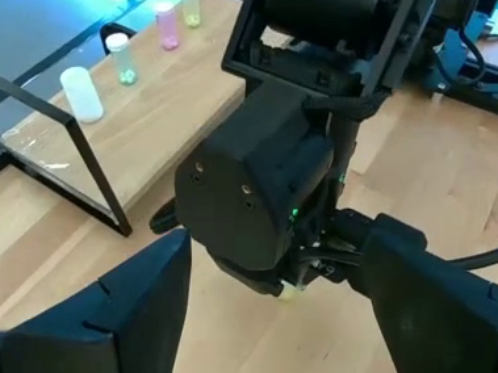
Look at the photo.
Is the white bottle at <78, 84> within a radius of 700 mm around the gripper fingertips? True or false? True
